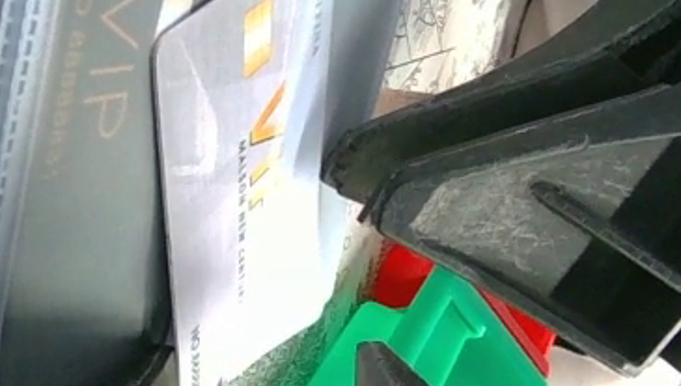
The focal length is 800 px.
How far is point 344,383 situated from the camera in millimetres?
273

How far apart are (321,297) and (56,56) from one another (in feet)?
0.416

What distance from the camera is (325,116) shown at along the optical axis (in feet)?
0.547

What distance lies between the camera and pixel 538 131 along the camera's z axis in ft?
0.537

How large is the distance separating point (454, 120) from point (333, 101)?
3.1 centimetres

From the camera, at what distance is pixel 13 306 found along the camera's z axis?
0.310 ft

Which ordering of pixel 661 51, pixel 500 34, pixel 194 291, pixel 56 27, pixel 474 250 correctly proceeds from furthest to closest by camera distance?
1. pixel 500 34
2. pixel 661 51
3. pixel 474 250
4. pixel 194 291
5. pixel 56 27

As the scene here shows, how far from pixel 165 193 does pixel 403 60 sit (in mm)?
162

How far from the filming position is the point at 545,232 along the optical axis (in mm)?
173

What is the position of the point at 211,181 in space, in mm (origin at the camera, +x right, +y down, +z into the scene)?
(-21, -2, 129)

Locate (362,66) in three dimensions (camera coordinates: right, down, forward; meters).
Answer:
(0.004, -0.027, 0.178)

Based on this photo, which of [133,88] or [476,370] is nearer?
[133,88]

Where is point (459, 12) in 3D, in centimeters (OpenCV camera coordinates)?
(4.6, -7.0, 32.4)

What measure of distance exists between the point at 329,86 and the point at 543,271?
62 millimetres

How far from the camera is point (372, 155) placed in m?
0.178

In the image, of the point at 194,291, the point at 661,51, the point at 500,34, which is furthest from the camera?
the point at 500,34

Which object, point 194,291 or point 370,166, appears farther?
point 370,166

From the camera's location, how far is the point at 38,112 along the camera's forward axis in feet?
0.286

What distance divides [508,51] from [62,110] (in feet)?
1.373

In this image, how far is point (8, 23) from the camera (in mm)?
79

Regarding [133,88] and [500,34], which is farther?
[500,34]

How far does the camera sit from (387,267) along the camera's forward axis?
1.095ft

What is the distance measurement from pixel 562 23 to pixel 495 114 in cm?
29.2
